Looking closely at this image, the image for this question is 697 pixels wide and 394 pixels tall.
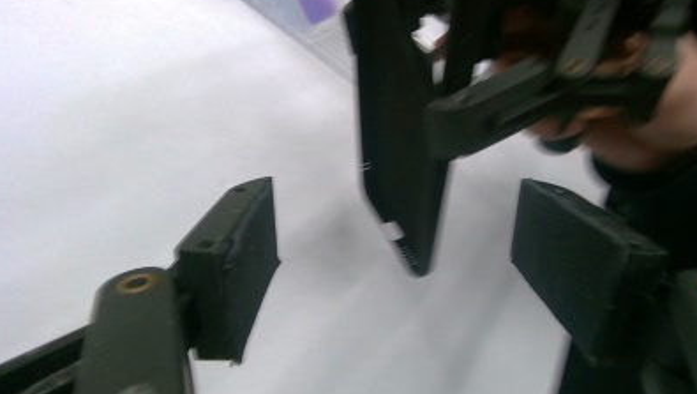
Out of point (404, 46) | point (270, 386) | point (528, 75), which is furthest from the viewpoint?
point (270, 386)

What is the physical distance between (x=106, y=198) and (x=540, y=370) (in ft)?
0.95

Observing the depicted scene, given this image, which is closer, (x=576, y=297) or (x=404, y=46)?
(x=576, y=297)

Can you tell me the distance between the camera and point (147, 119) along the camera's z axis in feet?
0.86

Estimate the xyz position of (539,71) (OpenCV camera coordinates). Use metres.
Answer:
(0.060, -0.039, 0.119)

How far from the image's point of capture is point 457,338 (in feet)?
0.79

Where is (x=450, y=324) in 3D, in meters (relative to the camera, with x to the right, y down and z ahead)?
(0.067, 0.083, 0.247)

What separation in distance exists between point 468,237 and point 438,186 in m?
0.15

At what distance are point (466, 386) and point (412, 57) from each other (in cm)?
18.9

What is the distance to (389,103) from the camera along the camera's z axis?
0.593 ft

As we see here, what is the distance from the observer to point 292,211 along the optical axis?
25.6 cm

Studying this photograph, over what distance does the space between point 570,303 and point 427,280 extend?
0.18 metres

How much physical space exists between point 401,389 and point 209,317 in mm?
174

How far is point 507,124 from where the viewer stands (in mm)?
125

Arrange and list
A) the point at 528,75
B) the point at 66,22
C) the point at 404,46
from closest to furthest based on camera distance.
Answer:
the point at 528,75 → the point at 404,46 → the point at 66,22

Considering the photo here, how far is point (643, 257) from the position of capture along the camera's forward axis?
0.07 m

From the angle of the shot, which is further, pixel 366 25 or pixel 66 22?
pixel 66 22

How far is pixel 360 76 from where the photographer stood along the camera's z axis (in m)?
0.19

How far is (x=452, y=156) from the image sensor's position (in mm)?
130

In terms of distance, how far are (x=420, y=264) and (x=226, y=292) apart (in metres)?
0.14

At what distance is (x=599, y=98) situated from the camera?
0.12 m

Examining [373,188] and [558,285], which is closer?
[558,285]

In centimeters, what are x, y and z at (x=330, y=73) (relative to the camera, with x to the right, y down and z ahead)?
(-1.6, -11.5, 35.9)
